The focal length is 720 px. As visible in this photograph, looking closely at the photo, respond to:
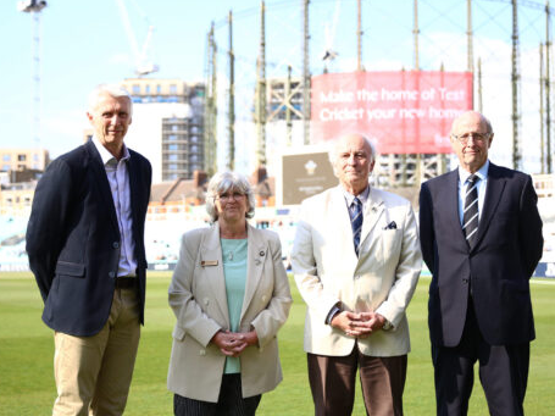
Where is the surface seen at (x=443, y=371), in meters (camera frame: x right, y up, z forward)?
(0.93, -0.91, 4.02)

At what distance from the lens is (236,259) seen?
12.9ft

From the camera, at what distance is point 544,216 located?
33.2 m

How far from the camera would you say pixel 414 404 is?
633 cm

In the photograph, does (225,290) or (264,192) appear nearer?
(225,290)

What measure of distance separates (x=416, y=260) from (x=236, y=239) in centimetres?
102

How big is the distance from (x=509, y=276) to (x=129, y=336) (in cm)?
210

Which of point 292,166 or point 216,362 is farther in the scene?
point 292,166

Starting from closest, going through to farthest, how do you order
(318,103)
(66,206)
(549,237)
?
(66,206) → (549,237) → (318,103)

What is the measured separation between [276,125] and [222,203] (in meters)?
60.8

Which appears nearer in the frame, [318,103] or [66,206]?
[66,206]

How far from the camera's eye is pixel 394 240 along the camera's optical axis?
399cm

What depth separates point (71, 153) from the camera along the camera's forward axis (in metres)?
3.77

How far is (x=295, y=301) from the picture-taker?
17204 millimetres

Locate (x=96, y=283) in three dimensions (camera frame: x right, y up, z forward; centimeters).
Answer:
(-92, -39, 370)

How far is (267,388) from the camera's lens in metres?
3.89

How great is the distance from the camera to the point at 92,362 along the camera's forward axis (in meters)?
3.73

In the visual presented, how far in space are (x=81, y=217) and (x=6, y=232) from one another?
47.8 metres

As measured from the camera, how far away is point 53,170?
3719 mm

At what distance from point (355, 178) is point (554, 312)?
1063 centimetres

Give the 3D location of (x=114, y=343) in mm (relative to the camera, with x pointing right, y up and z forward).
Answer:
(-875, -725, 3891)

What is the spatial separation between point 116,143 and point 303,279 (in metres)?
1.25

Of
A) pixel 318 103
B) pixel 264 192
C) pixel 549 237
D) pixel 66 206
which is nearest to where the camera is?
pixel 66 206
